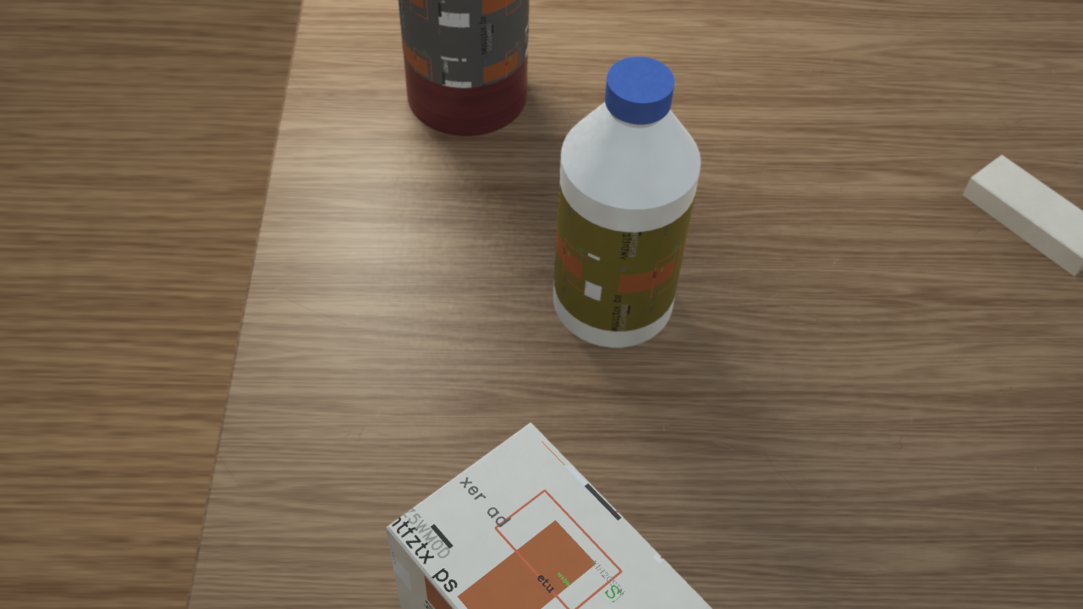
Quick one: depth of the bottle near x=624, y=209? Report lengths in centimetres. Number only.
52.6

I'd like to know the distance between the bottle near x=624, y=209 and the surface at x=570, y=326. Report lengths in centimetres. Number only.
11.0

Do you think the surface at x=14, y=172 or the surface at x=1069, y=180 is closer to the camera?
surface at x=1069, y=180

Which object lies further away from the lens, the surface at x=570, y=326 or the surface at x=618, y=14?
surface at x=618, y=14

